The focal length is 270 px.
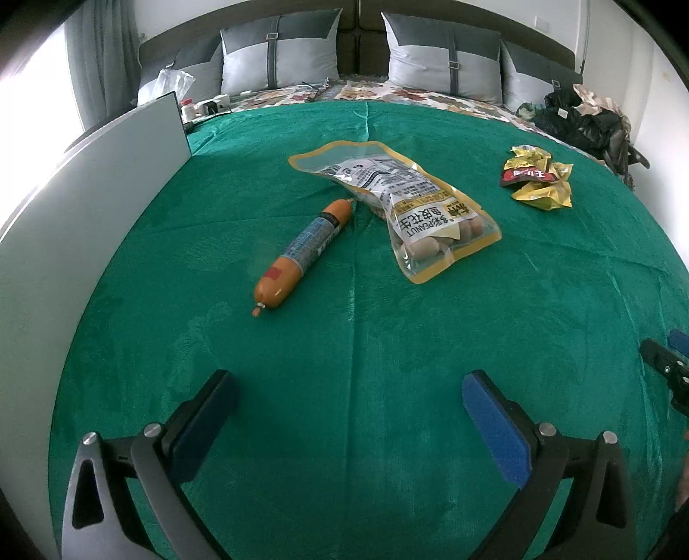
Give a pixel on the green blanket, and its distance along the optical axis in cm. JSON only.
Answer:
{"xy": [387, 344], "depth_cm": 12.3}

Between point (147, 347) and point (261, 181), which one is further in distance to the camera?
point (261, 181)

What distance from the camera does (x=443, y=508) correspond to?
0.077 meters

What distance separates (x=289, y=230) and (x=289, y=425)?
0.122 metres

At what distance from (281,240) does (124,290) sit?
0.127 meters

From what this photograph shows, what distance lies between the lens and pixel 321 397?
108mm

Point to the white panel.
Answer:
[86, 194]

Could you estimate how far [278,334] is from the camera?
0.414 feet

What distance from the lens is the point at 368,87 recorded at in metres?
0.809

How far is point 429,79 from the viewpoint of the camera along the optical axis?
817 millimetres

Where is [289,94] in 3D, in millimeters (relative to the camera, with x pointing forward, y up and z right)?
(741, 721, -210)

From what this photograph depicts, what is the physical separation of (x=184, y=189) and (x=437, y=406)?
284 mm

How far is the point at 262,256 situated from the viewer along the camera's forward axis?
15.8cm

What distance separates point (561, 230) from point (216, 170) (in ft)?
1.158

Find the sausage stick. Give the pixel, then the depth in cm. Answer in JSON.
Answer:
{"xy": [301, 252], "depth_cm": 13.9}

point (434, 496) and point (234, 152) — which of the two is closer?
point (434, 496)

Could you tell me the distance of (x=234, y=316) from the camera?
0.132 m

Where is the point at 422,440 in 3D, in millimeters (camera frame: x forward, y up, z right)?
(96, -61, 31)

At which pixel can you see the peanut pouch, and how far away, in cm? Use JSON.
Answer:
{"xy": [405, 206], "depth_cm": 14.9}

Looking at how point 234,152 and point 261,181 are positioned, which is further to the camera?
point 234,152

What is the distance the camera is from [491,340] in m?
0.123
